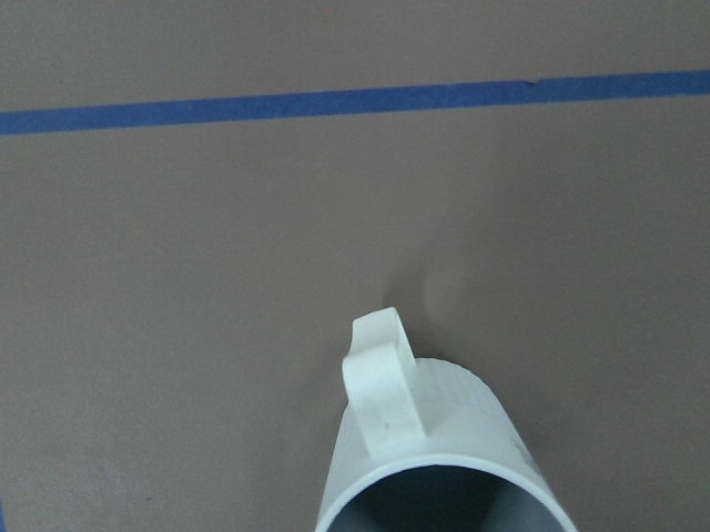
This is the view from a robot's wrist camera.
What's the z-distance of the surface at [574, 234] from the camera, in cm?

Close to 22.3 cm.

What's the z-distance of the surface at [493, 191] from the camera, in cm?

Close to 22.2 cm.

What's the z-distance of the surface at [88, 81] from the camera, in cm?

Close to 22.5 cm.

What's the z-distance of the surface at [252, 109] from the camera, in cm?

Close to 22.3 cm.

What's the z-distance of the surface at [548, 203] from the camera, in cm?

Close to 22.2 cm.

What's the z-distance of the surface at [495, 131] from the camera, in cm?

Close to 21.9 cm.

